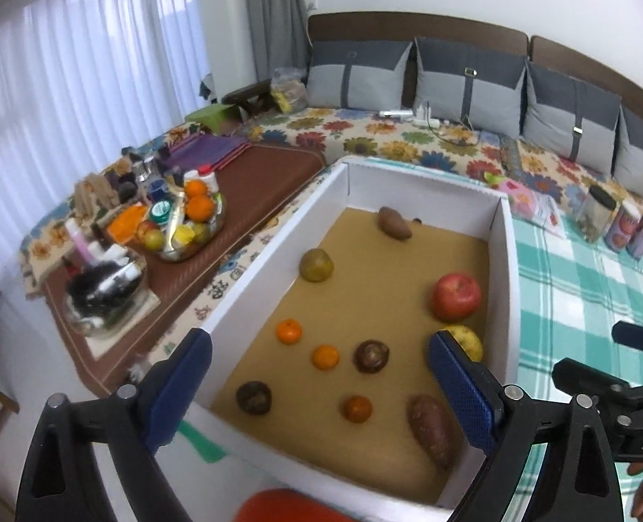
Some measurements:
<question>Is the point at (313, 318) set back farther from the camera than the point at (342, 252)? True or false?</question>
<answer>False</answer>
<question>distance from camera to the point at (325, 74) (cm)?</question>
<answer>127.2 cm</answer>
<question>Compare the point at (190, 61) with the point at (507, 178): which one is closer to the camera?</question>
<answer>The point at (507, 178)</answer>
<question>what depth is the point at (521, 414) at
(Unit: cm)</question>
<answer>5.8 cm</answer>
